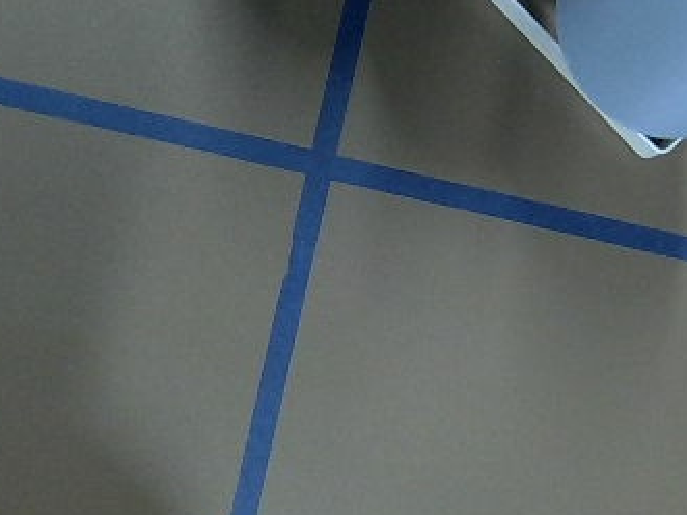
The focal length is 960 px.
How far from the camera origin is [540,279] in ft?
1.263

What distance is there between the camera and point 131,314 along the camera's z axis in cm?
36.4

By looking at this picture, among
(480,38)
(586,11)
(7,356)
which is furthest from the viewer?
(480,38)

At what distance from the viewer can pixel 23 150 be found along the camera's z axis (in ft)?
1.184

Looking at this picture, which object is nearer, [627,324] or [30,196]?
[30,196]

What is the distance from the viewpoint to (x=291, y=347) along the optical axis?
14.64 inches

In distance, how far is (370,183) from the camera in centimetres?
37.7

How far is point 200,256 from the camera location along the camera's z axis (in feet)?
1.208

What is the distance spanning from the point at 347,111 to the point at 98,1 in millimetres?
103

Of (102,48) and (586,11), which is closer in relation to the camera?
(586,11)

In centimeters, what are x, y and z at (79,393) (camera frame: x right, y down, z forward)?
(-10.0, 5.1, 36.1)

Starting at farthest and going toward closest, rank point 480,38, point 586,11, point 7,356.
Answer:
point 480,38 > point 7,356 > point 586,11

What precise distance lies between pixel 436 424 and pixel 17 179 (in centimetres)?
18.6

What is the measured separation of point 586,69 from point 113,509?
23.4 cm

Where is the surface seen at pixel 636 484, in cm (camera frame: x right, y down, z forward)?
(11.8, 9.2, 38.8)

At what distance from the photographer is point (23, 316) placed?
0.359 metres

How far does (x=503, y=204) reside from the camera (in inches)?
15.11

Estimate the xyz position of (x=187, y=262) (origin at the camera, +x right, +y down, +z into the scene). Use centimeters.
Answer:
(-6.0, 0.2, 36.8)

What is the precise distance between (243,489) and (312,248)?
0.097 meters

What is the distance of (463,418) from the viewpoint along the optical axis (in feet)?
1.245

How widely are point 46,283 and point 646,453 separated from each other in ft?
0.808

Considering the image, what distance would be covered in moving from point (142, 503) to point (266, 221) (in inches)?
4.63
